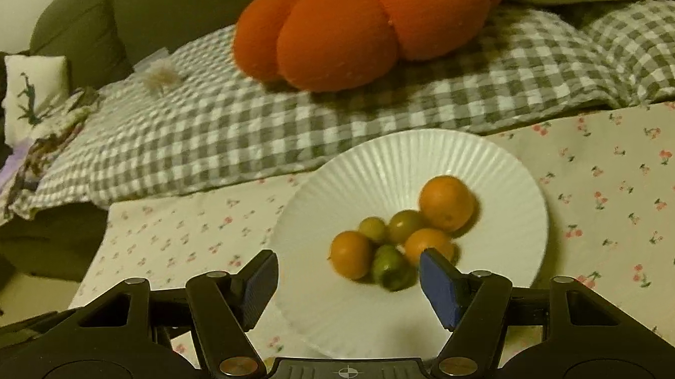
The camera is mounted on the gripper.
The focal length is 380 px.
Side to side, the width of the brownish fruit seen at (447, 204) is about 3.8 cm.
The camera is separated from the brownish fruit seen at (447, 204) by 26.0 cm.
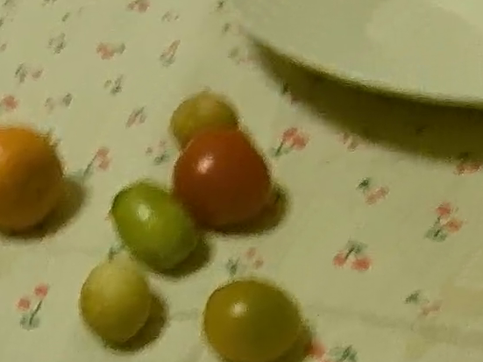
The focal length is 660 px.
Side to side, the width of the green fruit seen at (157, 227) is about 3.4 cm.
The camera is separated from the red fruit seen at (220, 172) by 24.1 cm.
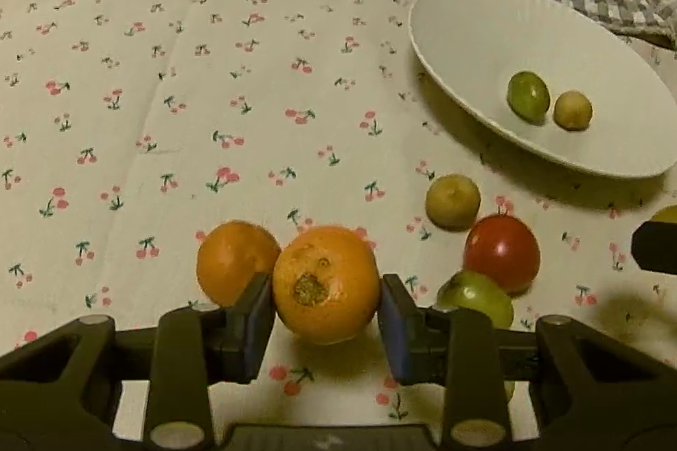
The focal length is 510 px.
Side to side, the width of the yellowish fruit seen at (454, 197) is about 2.7 cm.
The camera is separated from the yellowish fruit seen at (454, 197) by 24.6 cm.
